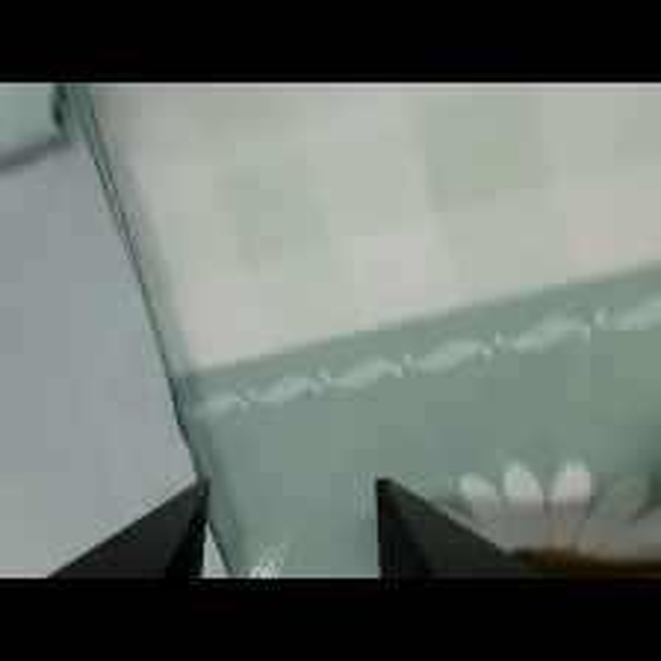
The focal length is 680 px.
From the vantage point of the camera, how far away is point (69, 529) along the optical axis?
14.75 inches

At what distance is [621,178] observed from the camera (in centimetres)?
23.6

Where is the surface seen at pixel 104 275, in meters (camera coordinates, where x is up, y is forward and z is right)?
(0.042, 0.313, -0.084)

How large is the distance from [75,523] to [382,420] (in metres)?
0.186

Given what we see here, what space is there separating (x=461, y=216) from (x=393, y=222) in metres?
0.026

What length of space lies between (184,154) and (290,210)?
5.1 cm

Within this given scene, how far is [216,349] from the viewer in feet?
1.012

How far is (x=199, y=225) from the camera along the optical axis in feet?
0.953

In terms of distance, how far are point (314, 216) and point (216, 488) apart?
0.476ft

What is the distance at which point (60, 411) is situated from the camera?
0.349m

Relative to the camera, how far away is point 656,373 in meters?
0.254

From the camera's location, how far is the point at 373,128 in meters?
0.257

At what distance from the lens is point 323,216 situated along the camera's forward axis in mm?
273

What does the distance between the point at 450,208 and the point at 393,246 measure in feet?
0.084

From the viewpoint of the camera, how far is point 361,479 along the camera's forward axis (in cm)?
31.0

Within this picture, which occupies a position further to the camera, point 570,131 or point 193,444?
point 193,444

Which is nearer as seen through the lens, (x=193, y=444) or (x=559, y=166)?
(x=559, y=166)

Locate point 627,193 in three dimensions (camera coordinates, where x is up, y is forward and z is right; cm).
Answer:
(6.1, 23.7, 11.9)

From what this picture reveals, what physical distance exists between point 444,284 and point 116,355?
158mm

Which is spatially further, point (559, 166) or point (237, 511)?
point (237, 511)

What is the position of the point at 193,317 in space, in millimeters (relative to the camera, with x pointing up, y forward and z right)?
(23, 306, -42)
